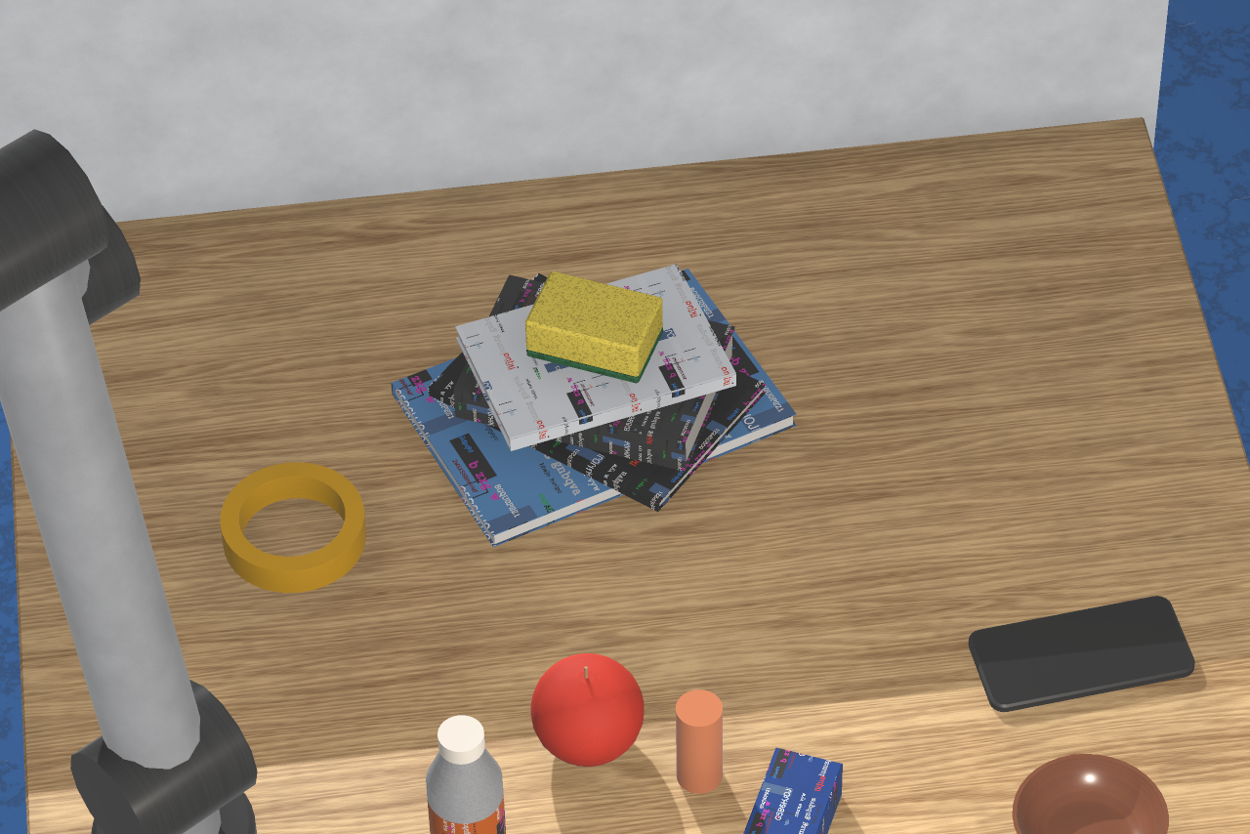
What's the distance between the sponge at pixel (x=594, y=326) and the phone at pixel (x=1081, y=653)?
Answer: 0.42 metres
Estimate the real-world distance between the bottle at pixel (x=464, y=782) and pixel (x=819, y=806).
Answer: 0.25 metres
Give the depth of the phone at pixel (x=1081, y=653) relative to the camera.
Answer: 2.98 metres
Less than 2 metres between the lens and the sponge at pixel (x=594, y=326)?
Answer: no
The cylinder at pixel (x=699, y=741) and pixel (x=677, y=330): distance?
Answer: 0.37 metres
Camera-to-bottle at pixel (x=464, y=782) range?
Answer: 2.77 metres
